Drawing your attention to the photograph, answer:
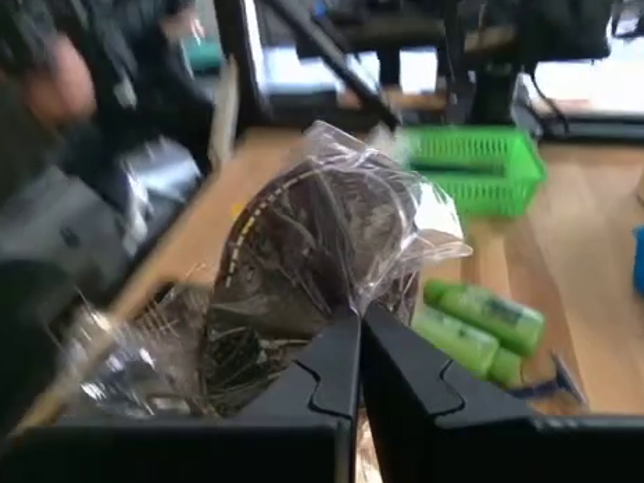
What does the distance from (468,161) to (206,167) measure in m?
0.35

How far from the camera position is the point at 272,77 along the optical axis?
2.566 ft

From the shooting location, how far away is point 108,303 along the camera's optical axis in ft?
1.38

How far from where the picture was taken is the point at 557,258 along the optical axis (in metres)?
0.43

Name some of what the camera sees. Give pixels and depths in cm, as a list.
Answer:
- wrapper (340, 250): 10.9 cm

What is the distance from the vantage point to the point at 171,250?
478 millimetres

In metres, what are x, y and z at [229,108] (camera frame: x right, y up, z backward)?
(-0.131, 0.188, -0.638)

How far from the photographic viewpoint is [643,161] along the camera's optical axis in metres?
0.57

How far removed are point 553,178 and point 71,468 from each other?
1.988ft

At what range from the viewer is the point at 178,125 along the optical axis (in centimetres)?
74.6

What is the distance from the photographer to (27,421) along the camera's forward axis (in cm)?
32.8

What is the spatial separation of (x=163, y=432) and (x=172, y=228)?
0.50 m

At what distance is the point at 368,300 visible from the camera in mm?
103

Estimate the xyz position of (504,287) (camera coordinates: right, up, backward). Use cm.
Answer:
(16.6, -4.2, -40.9)

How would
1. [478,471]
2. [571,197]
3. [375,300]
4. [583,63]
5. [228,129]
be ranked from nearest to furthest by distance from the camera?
[478,471]
[375,300]
[583,63]
[571,197]
[228,129]

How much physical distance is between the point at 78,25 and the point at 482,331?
70.0 cm

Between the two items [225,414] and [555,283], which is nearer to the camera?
[225,414]

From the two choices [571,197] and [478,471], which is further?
[571,197]
